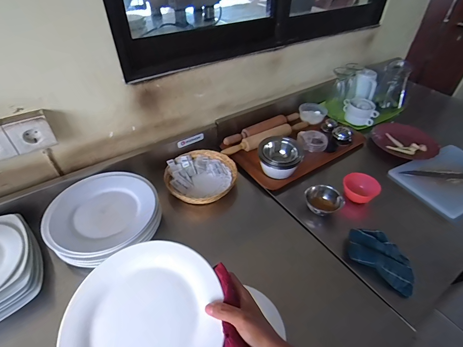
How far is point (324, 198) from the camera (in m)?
0.760
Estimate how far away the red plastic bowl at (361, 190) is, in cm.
82.9
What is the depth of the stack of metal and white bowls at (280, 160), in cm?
88.5
